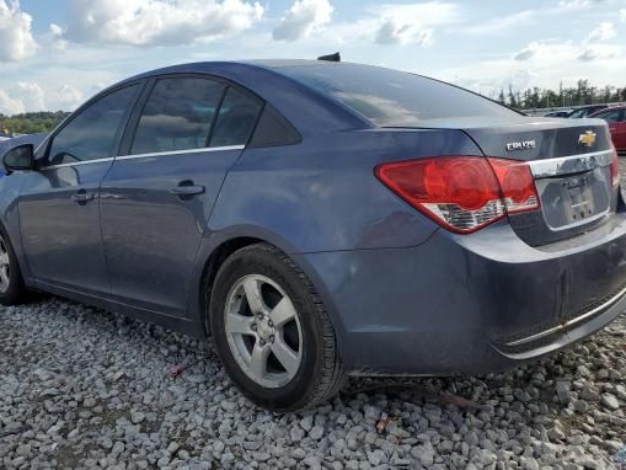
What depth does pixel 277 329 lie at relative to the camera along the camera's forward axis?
2.77 meters

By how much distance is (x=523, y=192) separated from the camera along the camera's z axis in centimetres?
241

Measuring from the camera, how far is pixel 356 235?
2.43m

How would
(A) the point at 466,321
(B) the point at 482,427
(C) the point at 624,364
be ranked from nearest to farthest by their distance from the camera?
(A) the point at 466,321
(B) the point at 482,427
(C) the point at 624,364

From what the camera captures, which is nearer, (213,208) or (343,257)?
(343,257)

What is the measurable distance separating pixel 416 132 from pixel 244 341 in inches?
49.4

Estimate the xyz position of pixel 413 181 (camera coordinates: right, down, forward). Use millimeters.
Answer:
(364, -194, 2337)

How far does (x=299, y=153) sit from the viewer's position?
267 centimetres

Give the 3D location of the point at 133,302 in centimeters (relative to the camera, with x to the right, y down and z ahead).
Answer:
(-99, 37, 351)

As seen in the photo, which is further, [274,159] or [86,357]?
[86,357]

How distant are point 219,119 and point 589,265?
177cm

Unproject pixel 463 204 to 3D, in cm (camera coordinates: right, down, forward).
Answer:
(53, -11, 230)

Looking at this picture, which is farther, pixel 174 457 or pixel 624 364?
pixel 624 364

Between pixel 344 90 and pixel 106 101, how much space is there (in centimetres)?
175

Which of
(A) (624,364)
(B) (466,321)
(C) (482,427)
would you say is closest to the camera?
(B) (466,321)

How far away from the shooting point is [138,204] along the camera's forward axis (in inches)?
132

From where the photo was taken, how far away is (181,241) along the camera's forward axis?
3.10 m

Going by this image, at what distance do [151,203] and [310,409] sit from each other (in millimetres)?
1302

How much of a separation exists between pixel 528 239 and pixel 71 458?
2.03 metres

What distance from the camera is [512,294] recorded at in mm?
2300

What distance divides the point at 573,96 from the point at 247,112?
46371 mm

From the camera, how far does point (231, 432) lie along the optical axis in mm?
2784

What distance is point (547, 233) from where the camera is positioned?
249cm
